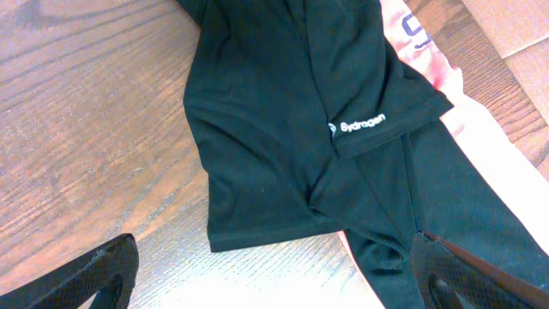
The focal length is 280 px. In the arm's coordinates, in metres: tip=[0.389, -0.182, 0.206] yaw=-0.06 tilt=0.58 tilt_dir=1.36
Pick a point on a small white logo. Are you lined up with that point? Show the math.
Small white logo: at (347, 128)
Where the gripper would land: (253, 213)
Error right in the picture ≈ 0.100 m
Error up in the picture ≈ 0.092 m
Picture right, in the arm's axes = (cos(yaw), sin(yaw)) = (cos(-0.06), sin(-0.06)) = (0.998, -0.060)
Picture up, in the arm's axes = (-sin(yaw), cos(yaw)) = (0.060, 0.998)
Move = error right · picture right + error up · picture up = 0.100 · (0.998, -0.060) + 0.092 · (0.060, 0.998) = (0.105, 0.086) m
Target = tip + move = (0.389, -0.182) + (0.105, 0.086) = (0.494, -0.096) m
Distance to move = √(0.105² + 0.086²) = 0.136 m
Lined up (within 0.02 m)? 0.136 ≥ 0.02, so no
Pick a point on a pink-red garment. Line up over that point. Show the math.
Pink-red garment: at (519, 184)
Where the gripper would land: (253, 213)
Error right in the picture ≈ 0.321 m
Error up in the picture ≈ 0.034 m
Picture right, in the arm's axes = (cos(yaw), sin(yaw)) = (cos(-0.06), sin(-0.06)) = (0.998, -0.060)
Picture up, in the arm's axes = (-sin(yaw), cos(yaw)) = (0.060, 0.998)
Move = error right · picture right + error up · picture up = 0.321 · (0.998, -0.060) + 0.034 · (0.060, 0.998) = (0.322, 0.015) m
Target = tip + move = (0.389, -0.182) + (0.322, 0.015) = (0.711, -0.167) m
Distance to move = √(0.322² + 0.015²) = 0.322 m
Already lined up (within 0.02 m)? 0.322 ≥ 0.02, so no
